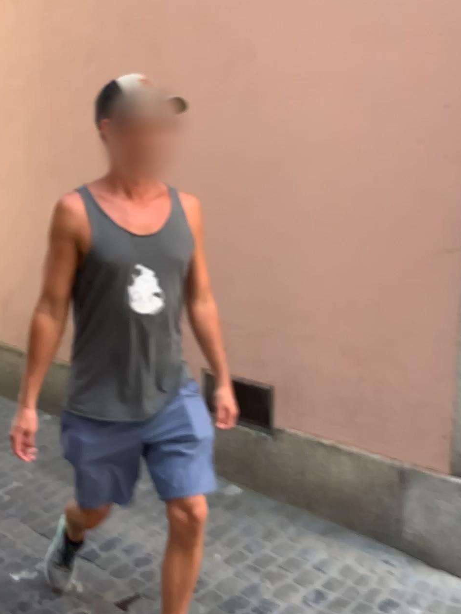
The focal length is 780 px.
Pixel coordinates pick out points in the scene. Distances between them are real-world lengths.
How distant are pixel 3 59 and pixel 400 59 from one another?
2.74 metres

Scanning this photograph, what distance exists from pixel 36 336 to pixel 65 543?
99 centimetres

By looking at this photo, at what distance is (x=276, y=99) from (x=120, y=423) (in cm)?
160

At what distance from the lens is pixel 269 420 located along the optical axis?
3.54 m

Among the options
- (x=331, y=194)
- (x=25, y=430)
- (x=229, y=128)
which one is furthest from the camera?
(x=229, y=128)

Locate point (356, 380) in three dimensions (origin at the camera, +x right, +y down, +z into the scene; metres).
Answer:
(0.51, 0.30, 3.16)

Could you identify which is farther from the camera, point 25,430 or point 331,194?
point 331,194

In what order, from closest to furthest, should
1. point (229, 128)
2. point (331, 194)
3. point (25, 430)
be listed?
1. point (25, 430)
2. point (331, 194)
3. point (229, 128)

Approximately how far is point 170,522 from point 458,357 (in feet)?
3.97

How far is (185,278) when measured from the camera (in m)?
2.47

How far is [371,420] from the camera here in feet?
10.3

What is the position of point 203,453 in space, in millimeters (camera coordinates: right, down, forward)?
(-83, 450, 2409)

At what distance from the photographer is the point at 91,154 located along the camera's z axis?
4.33m

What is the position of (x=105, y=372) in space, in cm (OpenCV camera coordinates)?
(-37, 20, 235)

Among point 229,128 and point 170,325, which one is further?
point 229,128

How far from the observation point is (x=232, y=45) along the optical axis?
3410 millimetres

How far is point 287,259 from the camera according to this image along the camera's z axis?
3.35 m

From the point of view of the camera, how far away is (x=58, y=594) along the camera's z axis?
291cm

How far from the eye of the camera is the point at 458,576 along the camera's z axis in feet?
9.59

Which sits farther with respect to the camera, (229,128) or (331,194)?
(229,128)

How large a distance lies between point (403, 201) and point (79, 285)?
1272mm

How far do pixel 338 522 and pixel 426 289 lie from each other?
3.63 ft

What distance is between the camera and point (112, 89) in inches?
87.0
